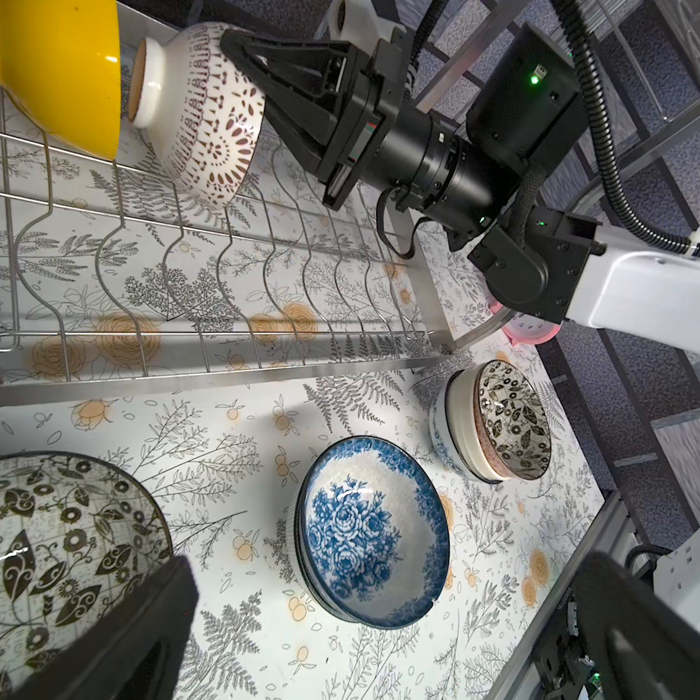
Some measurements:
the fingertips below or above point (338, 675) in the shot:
Above.
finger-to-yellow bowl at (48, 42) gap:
29.0cm.
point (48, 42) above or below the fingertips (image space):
Above.
